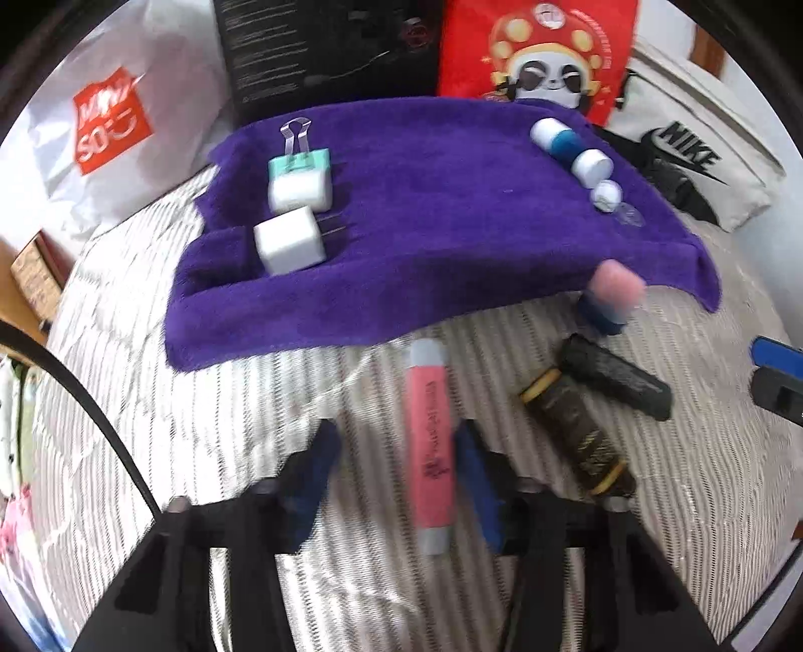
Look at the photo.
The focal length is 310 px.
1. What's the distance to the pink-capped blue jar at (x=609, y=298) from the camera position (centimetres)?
12.4 cm.
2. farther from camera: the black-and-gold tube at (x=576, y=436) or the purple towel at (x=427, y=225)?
The purple towel.
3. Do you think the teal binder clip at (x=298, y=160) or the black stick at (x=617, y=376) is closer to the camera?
The black stick.
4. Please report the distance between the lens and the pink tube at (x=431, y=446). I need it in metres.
0.110 m.
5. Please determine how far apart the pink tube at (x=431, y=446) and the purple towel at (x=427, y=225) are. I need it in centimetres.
12.4 cm.
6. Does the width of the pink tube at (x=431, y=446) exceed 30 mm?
No.
